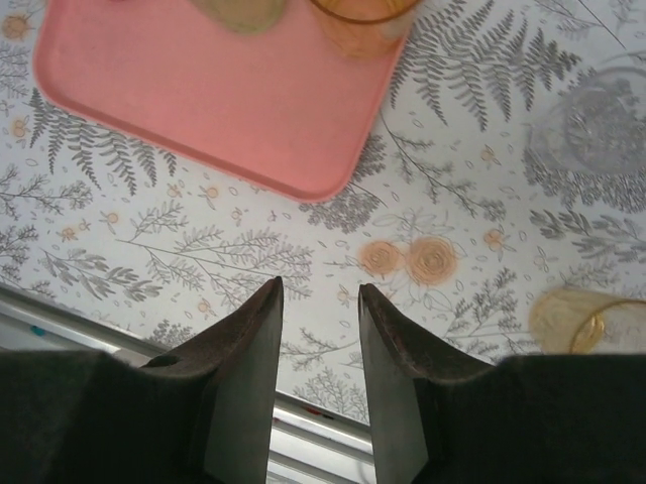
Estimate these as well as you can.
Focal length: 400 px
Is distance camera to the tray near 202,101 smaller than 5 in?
no
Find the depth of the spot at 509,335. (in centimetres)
around 32.1 cm
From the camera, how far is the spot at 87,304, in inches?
around 13.4 in
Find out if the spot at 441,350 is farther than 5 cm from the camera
yes
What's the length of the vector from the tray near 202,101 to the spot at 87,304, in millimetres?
around 200 mm
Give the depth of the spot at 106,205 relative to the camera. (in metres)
around 0.331 m
